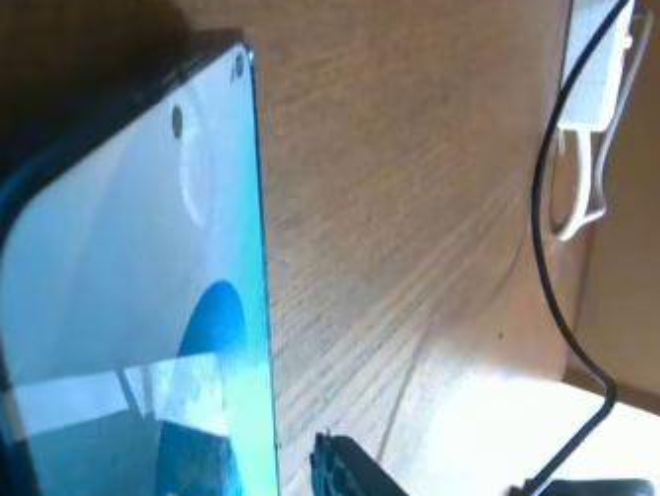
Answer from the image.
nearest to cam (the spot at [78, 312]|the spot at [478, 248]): spot at [78, 312]
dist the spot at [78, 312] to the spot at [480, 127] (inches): 9
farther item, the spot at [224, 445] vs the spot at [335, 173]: spot at [335, 173]
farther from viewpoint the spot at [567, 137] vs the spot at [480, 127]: spot at [567, 137]
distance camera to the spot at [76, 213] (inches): 2
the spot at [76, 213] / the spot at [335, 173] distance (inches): 4
